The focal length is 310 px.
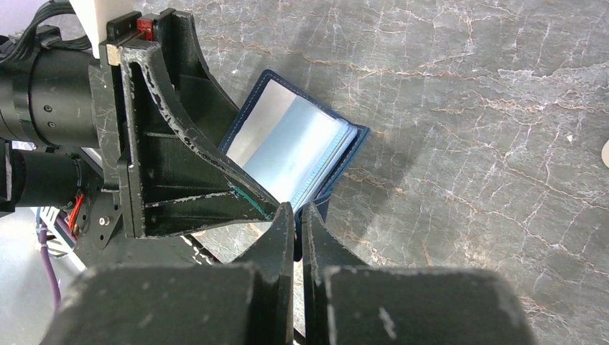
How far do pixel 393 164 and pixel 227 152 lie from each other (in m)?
0.130

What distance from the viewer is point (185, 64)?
0.717ft

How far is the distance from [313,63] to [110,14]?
160 millimetres

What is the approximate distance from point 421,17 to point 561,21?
0.087m

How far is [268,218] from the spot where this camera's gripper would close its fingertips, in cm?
5.1

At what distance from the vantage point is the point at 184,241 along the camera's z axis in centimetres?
31.1

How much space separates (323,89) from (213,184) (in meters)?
0.135

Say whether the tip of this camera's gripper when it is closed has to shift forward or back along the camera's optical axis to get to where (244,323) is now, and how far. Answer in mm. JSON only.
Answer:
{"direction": "back", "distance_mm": 117}

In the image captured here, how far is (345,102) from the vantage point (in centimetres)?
25.3

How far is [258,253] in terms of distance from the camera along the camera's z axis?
0.086 metres

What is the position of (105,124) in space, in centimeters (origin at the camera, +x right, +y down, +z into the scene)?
(-9.8, -2.4, 15.3)

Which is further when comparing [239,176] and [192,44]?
[192,44]

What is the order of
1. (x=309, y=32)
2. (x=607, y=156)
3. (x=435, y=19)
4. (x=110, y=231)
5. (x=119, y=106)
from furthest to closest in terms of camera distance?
(x=110, y=231) > (x=309, y=32) > (x=435, y=19) > (x=607, y=156) > (x=119, y=106)

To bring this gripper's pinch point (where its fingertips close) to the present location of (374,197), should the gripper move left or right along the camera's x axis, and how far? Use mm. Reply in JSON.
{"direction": "right", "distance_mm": 56}

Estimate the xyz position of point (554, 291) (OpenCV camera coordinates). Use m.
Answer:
(0.155, 0.073, 0.189)

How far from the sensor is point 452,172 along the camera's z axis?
218mm

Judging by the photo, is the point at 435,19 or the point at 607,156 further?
the point at 435,19

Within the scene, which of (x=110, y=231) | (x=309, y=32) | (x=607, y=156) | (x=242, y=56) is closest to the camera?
(x=607, y=156)

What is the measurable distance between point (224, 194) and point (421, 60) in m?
0.173

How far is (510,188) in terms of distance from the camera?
0.203 m

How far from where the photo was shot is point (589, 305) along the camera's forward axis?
0.182 m

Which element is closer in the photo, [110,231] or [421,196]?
[421,196]

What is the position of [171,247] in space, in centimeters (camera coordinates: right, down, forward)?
(-13.4, 7.5, 31.6)

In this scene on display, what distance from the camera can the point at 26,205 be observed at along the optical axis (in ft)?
1.075

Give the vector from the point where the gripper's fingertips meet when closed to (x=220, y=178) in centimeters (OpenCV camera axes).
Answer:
(-4.5, -1.4, 2.3)

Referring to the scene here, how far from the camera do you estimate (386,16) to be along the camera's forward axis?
24.5cm

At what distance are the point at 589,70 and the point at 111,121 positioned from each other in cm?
27.8
